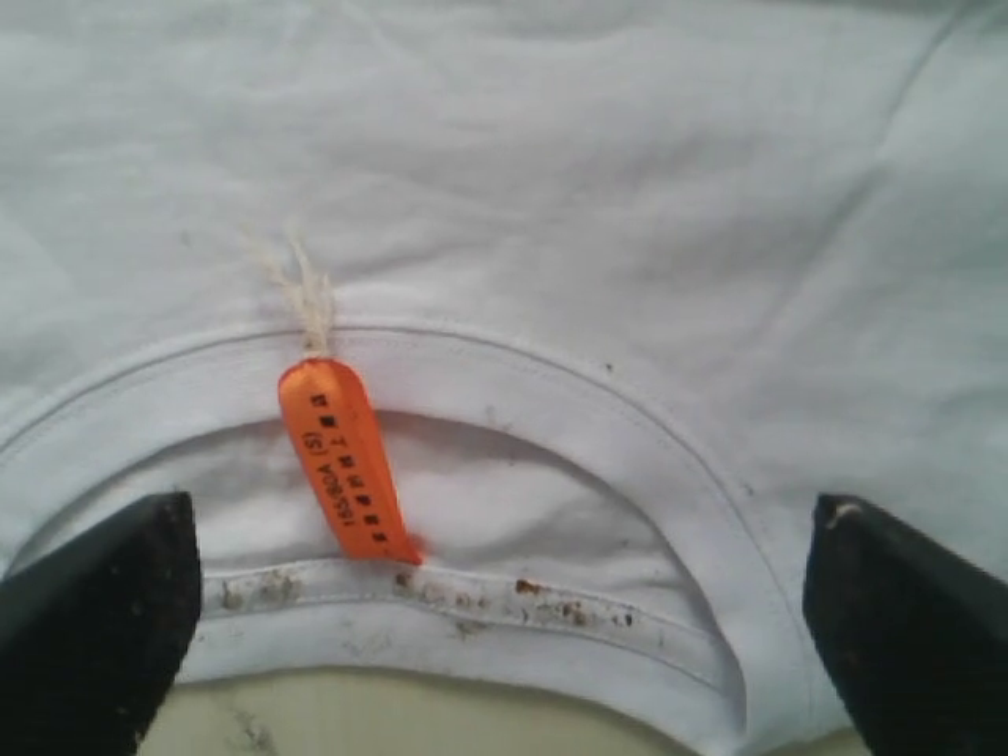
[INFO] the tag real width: 1.6 cm.
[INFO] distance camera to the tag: 15.0 cm.
